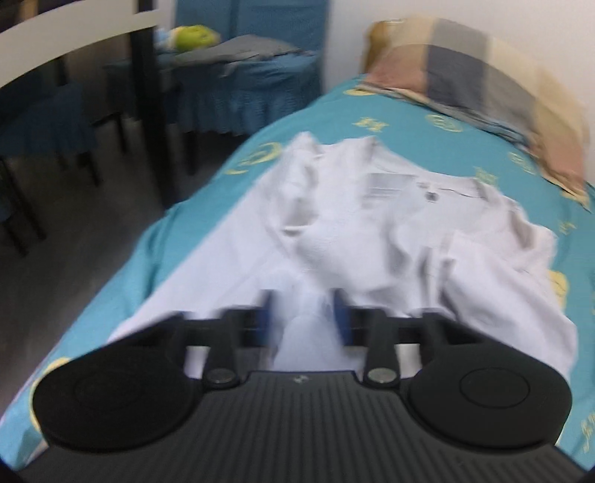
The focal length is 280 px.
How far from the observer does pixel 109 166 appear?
101.6cm

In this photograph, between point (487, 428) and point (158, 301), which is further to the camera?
point (158, 301)

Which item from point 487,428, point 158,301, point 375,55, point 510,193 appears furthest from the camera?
point 375,55

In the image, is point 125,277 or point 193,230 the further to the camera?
point 193,230

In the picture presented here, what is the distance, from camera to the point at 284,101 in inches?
28.12

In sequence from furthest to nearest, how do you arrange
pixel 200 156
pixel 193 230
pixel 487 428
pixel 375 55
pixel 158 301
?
pixel 200 156, pixel 375 55, pixel 193 230, pixel 158 301, pixel 487 428

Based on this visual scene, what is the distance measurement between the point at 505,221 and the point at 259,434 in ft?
1.07

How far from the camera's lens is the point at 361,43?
0.79 metres

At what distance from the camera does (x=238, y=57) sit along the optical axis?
0.61 m

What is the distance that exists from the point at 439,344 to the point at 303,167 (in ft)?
0.77

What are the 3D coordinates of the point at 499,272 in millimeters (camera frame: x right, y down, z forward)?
(148, 33, 170)

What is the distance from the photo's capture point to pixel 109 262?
680mm

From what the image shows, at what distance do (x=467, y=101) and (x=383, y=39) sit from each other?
1.011 ft

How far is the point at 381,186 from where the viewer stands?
284 millimetres

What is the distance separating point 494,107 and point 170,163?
2.653ft

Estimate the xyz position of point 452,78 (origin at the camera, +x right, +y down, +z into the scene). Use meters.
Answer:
(0.353, -0.358, 0.518)

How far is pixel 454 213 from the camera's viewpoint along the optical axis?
27.7cm

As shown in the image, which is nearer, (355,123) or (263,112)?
(355,123)

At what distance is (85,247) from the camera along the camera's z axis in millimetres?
699

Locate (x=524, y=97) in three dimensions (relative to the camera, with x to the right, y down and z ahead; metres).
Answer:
(0.556, -0.331, 0.468)

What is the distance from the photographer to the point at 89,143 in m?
0.74

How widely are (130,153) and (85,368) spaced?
134.8 centimetres

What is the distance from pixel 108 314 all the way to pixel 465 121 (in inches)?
27.44
